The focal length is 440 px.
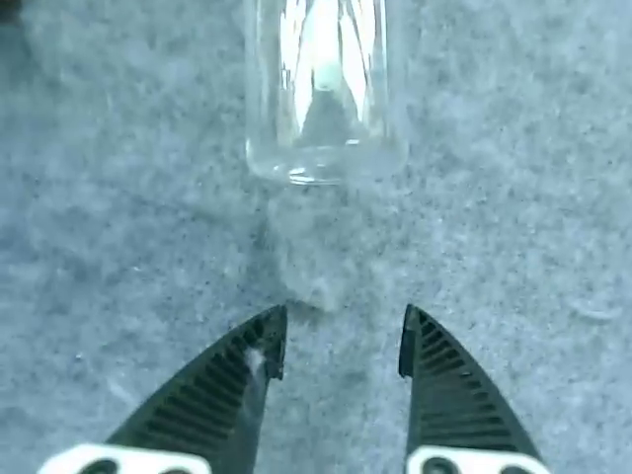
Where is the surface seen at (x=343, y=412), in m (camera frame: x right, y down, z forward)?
(0.005, 0.051, 0.131)

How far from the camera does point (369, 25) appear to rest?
0.14 m

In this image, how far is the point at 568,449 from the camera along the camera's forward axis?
142 millimetres

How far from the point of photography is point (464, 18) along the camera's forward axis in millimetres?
147

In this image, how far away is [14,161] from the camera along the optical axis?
12.0cm

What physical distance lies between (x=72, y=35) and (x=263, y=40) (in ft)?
0.17

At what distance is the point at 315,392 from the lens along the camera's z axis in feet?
0.43

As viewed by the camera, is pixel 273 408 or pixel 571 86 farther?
pixel 571 86

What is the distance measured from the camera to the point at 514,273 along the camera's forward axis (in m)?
0.14

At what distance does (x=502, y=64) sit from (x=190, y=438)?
0.467 feet

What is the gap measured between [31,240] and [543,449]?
16.3 cm

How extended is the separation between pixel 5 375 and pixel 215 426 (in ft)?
0.23

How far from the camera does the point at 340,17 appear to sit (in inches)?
5.28

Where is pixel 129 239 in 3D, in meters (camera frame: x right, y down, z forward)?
(-0.055, 0.001, 0.124)

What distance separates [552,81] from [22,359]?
7.14 inches

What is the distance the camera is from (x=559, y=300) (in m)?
0.15

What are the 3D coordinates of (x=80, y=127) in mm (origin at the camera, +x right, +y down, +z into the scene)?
(-69, -30, 124)

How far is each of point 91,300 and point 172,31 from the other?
0.08 m

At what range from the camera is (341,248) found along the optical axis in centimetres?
13.4

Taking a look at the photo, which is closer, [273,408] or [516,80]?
[273,408]

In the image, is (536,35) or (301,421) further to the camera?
(536,35)
